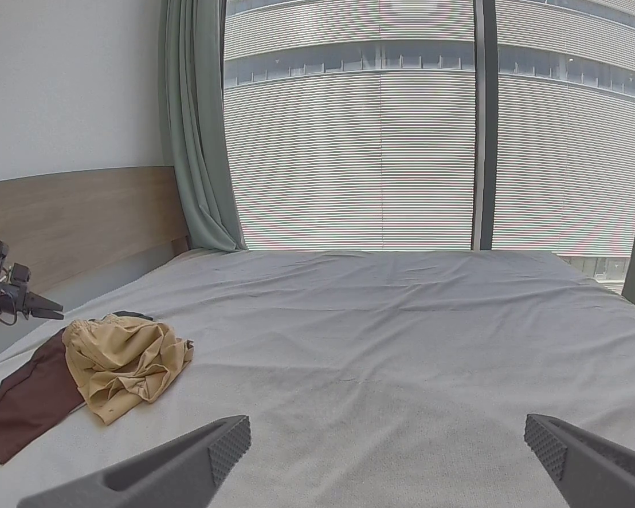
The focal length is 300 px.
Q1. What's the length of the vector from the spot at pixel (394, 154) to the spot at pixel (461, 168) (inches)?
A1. 14.4 inches

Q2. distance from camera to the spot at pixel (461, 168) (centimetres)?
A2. 139.7 centimetres

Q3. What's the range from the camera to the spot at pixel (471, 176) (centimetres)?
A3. 139.3 centimetres

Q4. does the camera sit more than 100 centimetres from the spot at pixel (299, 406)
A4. no

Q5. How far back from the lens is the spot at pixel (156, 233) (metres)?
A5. 1.472 metres

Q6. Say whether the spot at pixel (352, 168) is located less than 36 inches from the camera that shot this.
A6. no

